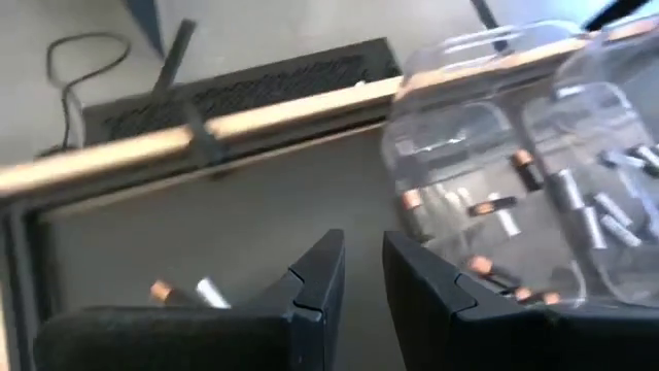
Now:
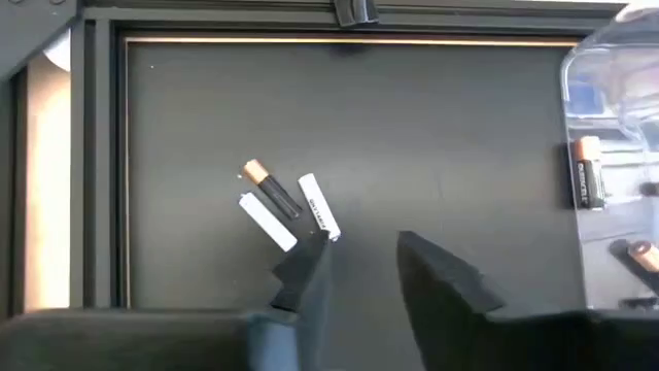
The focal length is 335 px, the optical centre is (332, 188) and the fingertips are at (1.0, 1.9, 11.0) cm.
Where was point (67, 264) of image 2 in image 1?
out of view
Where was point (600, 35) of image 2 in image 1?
[396, 114]
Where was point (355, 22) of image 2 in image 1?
[208, 161]
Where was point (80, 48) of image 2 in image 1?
[3, 236]
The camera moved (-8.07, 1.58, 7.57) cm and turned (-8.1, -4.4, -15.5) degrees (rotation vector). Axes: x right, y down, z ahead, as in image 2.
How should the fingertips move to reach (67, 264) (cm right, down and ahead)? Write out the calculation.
Match in image 1: out of view, so can't triangulate
Estimated depth: about 17.9 cm
Right of the camera: about -14.4 cm
Down from the camera: about 4.1 cm
From the fingertips = (right, down, depth) - fingertips = (-14.4, 4.1, 17.9) - (1.0, 1.9, 11.0) = (-15.4, 2.2, 6.9) cm
Is that point where the fingertips would close? no
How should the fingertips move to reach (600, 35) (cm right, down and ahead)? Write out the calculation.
Match in image 1: (396, 114)
Lens distortion: small
Without the rotation = (396, 114) rotated by (8.1, 4.4, 15.5) degrees = (451, 86)
Parallax in x = 451 - 600 = -149 px
Pixels from centre = 451 - 332 = 119 px
Depth = (focal length * move right - pixels from centre * move ahead) / parallax = (335 * (-8.07) - 119 * 7.57) / (-149) = (-2703.45 - 900.83) / (-149) = -3604.28 / (-149) = 24.2 cm
Right of the camera: about 19.7 cm
Down from the camera: about -11.2 cm
From the fingertips = (right, down, depth) - fingertips = (19.7, -11.2, 24.2) - (1.0, 1.9, 11.0) = (18.7, -13.1, 13.2) cm
Is that point where the fingertips would close? no
